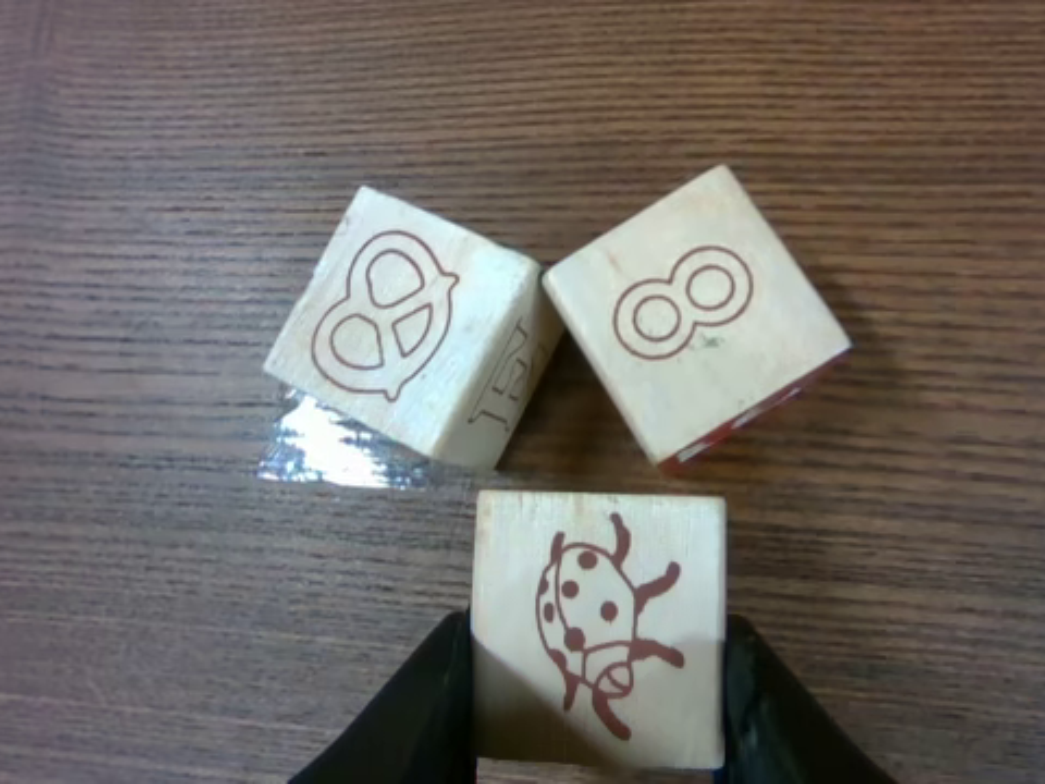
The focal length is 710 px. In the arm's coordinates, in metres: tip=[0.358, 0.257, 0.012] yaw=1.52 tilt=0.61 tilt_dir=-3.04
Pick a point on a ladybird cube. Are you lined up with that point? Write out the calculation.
Ladybird cube: pixel (604, 599)
Where the gripper would land if it went straight down: (597, 650)
Error right in the image: about 0.003 m
Error up in the image: about 0.008 m
Image right, in the arm's axes = (cos(yaw), sin(yaw)) = (cos(1.52), sin(1.52)) = (0.051, 0.999)
Image up, in the arm's axes = (-sin(yaw), cos(yaw)) = (-0.999, 0.051)
Move = error right * image right + error up * image up = 0.003 * (0.051, 0.999) + 0.008 * (-0.999, 0.051) = (-0.008, 0.003) m
New position = tip + move = (0.358, 0.257) + (-0.008, 0.003) = (0.350, 0.260) m
Length of the move = sqrt((-0.008)^2 + 0.003^2) = 0.009 m
Lined up (within 0.02 m)? 0.009 < 0.02, so yes
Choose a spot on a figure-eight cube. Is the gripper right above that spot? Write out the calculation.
Figure-eight cube: pixel (695, 310)
Where the gripper would land if it went straight down: (597, 650)
Error right in the image: about 0.014 m
Error up in the image: about 0.044 m
Image right, in the arm's axes = (cos(yaw), sin(yaw)) = (cos(1.52), sin(1.52)) = (0.051, 0.999)
Image up, in the arm's axes = (-sin(yaw), cos(yaw)) = (-0.999, 0.051)
Move = error right * image right + error up * image up = 0.014 * (0.051, 0.999) + 0.044 * (-0.999, 0.051) = (-0.043, 0.016) m
New position = tip + move = (0.358, 0.257) + (-0.043, 0.016) = (0.315, 0.273) m
Length of the move = sqrt((-0.043)^2 + 0.016^2) = 0.046 m
Lined up (within 0.02 m)? 0.046 >= 0.02, so no
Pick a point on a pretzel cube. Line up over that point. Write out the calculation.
Pretzel cube: pixel (408, 323)
Where the gripper would land if it went straight down: (597, 650)
Error right in the image: about -0.025 m
Error up in the image: about 0.043 m
Image right, in the arm's axes = (cos(yaw), sin(yaw)) = (cos(1.52), sin(1.52)) = (0.051, 0.999)
Image up, in the arm's axes = (-sin(yaw), cos(yaw)) = (-0.999, 0.051)
Move = error right * image right + error up * image up = -0.025 * (0.051, 0.999) + 0.043 * (-0.999, 0.051) = (-0.044, -0.023) m
New position = tip + move = (0.358, 0.257) + (-0.044, -0.023) = (0.314, 0.234) m
Length of the move = sqrt((-0.044)^2 + (-0.023)^2) = 0.050 m
Lined up to begin with (within 0.02 m)? 0.050 >= 0.02, so no
